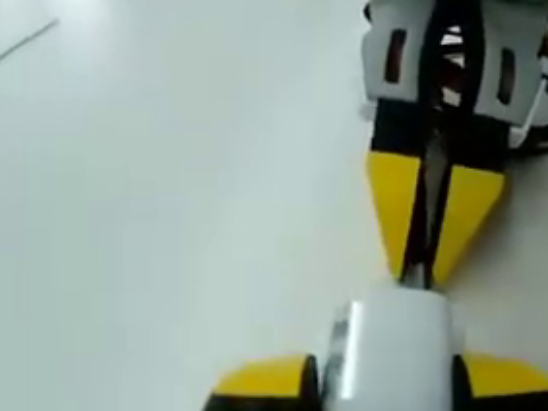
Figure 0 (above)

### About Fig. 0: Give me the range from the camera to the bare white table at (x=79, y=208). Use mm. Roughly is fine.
205

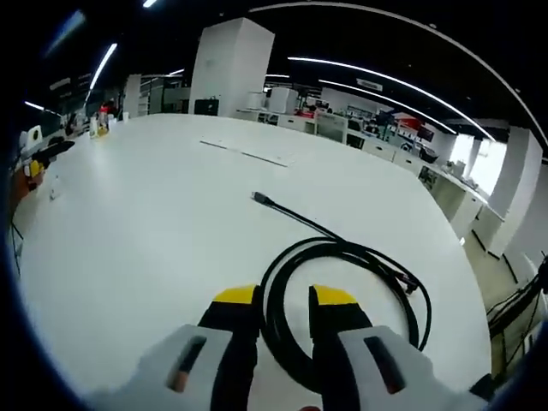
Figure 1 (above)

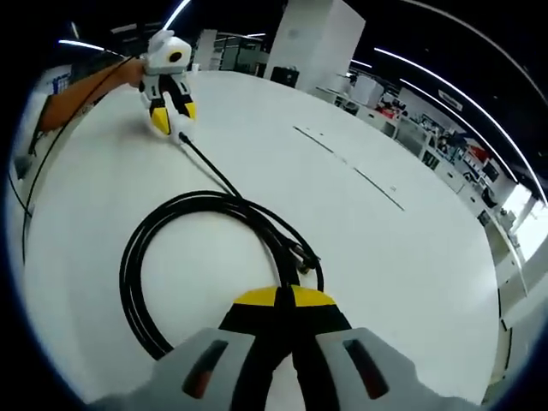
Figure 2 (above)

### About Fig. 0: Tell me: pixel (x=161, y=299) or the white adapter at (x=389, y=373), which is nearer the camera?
white adapter at (x=389, y=373)

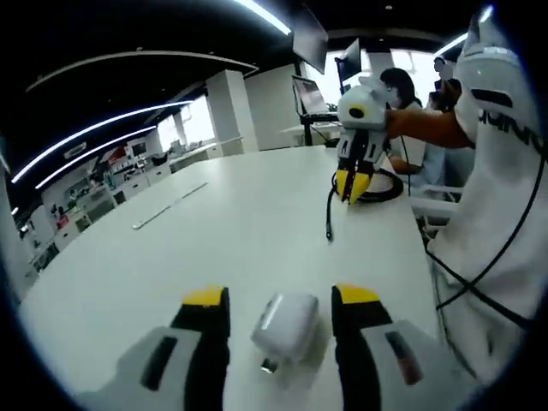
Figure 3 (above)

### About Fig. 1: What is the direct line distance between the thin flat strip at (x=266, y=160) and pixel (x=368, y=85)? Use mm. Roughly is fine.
6064

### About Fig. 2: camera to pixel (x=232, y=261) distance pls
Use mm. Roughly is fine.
137

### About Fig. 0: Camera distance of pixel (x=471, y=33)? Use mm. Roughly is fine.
157

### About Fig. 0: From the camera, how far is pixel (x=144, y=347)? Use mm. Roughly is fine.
148

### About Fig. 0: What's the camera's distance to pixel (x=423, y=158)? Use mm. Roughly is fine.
149

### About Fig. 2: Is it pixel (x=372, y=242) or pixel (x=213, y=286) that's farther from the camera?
pixel (x=372, y=242)

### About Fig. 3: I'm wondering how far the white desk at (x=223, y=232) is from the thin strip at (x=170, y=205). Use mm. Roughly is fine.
289

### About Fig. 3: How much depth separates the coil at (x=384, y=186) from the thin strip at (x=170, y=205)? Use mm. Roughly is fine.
150

